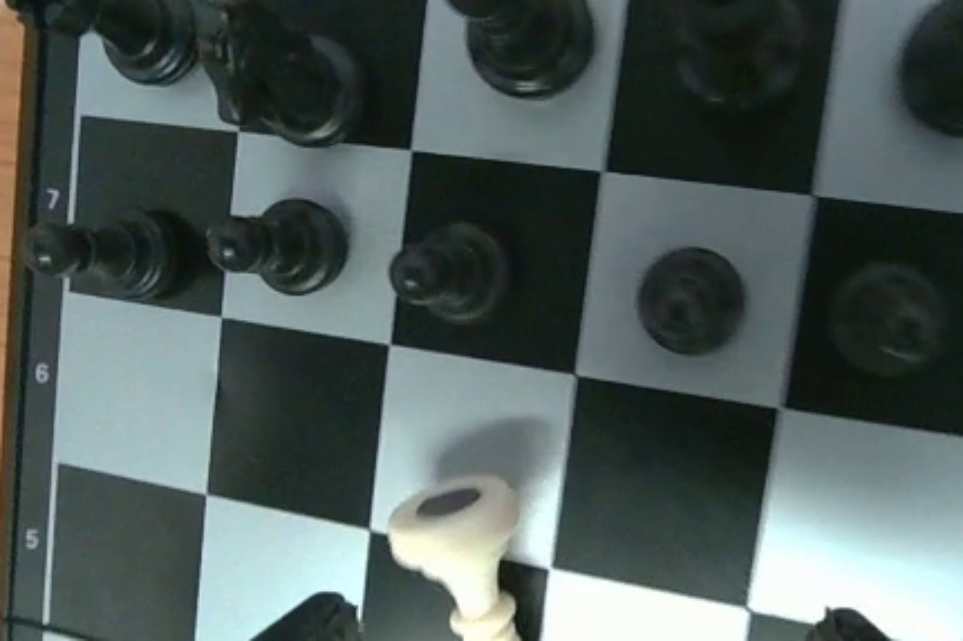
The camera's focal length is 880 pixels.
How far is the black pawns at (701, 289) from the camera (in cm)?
13.2
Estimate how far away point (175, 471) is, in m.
0.155
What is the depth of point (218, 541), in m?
0.154
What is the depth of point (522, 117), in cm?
13.6
